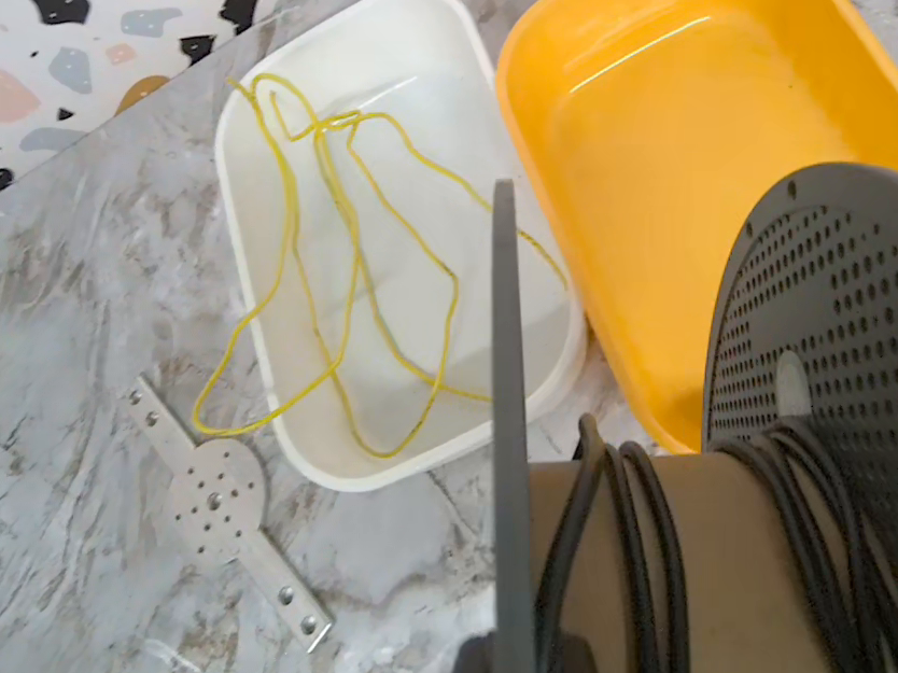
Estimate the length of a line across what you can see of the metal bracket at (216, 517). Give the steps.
True span ~ 5.7 cm
Opposite edges: (178, 535), (266, 496)
Span in pixels = sqrt((266 - 178)**2 + (535 - 496)**2) = 96 px
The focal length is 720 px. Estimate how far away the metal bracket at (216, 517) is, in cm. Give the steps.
Distance = focal length * true span / span in pixels = 720 * 5.7 / 96 = 42.8 cm
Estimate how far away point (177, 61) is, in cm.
54.5
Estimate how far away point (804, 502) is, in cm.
12.6
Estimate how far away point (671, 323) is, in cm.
36.9
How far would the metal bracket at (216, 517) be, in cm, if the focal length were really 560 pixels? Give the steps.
Distance = focal length * true span / span in pixels = 560 * 5.7 / 96 = 33.2 cm
